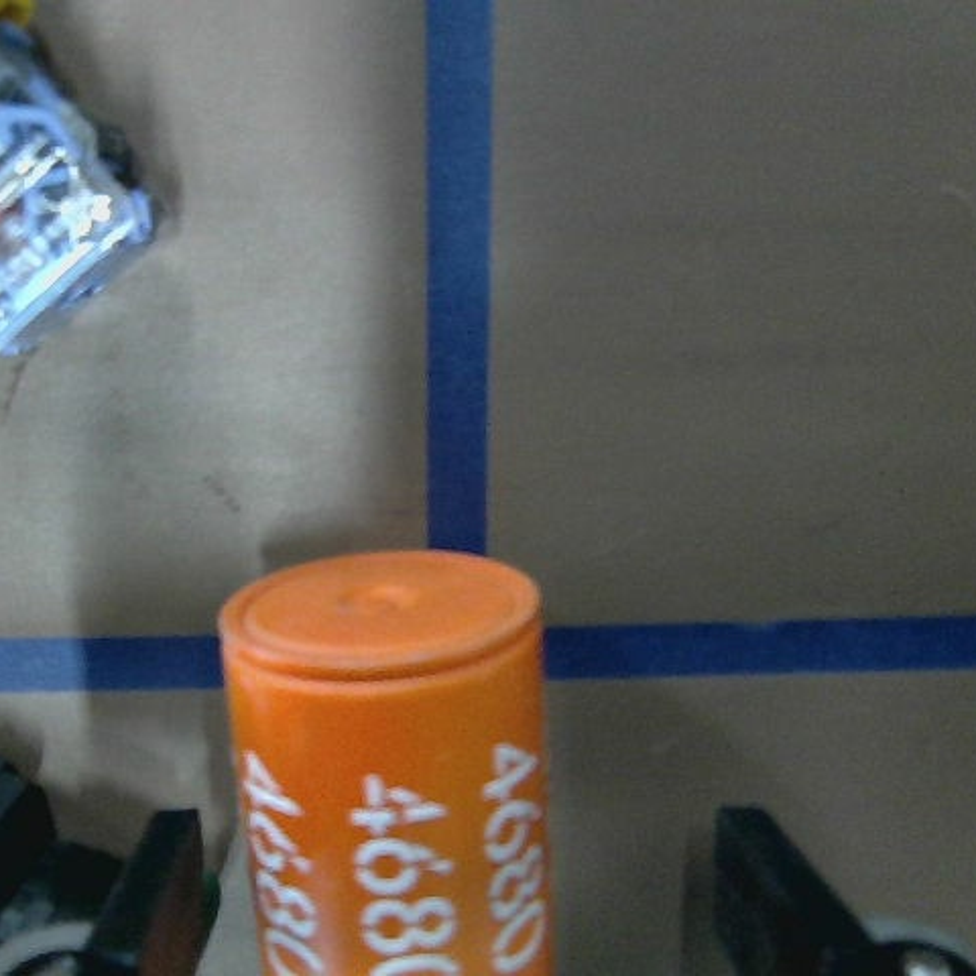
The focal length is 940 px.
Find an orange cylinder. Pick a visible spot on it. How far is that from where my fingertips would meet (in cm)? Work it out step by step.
Where the fingertips would meet: pixel (464, 829), depth: about 16.0 cm
Orange cylinder: pixel (383, 672), depth: about 11.5 cm
Forward = object depth - fingertip depth = 11.5 - 16.0 = -4.5 cm
Right of the fingertips: about -1.3 cm
Down from the fingertips: about -3.6 cm
Straight-line distance = sqrt(forward^2 + right^2 + down^2) = sqrt((-4.5)^2 + (-1.3)^2 + (-3.6)^2) = 5.9 cm
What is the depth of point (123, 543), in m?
0.157
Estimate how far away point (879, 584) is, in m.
0.162
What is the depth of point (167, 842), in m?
0.136
